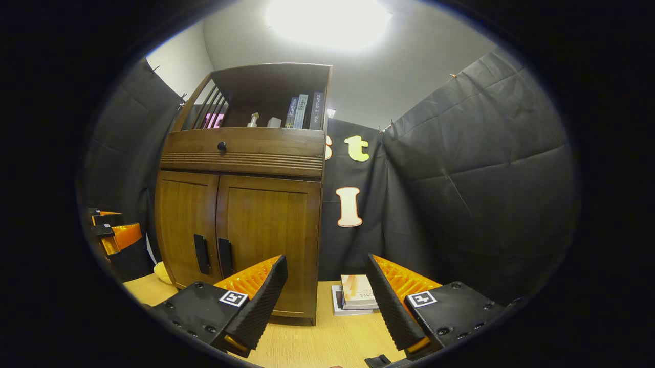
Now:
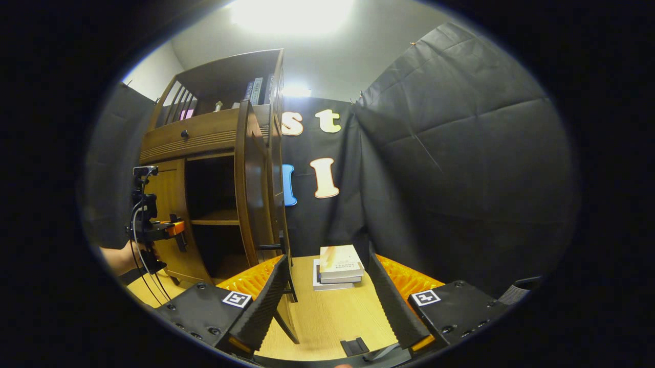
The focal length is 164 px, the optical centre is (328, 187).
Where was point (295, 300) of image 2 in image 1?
[314, 324]
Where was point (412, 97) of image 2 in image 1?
[448, 136]
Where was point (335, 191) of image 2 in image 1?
[359, 221]
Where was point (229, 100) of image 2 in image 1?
[267, 113]
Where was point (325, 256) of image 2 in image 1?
[347, 285]
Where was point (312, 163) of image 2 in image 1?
[338, 191]
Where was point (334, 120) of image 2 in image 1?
[363, 148]
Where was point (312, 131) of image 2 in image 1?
[341, 157]
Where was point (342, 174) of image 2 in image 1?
[366, 205]
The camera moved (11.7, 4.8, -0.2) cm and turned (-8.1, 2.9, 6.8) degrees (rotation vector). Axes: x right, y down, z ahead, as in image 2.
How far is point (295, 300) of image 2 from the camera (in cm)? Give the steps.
In image 1: (314, 324)
Lens distortion: too large to triangulate
Depth by eye: about 48.0 cm
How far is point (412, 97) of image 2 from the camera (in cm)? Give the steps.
In image 1: (448, 136)
Lens distortion: too large to triangulate
Depth by eye: about 58.5 cm
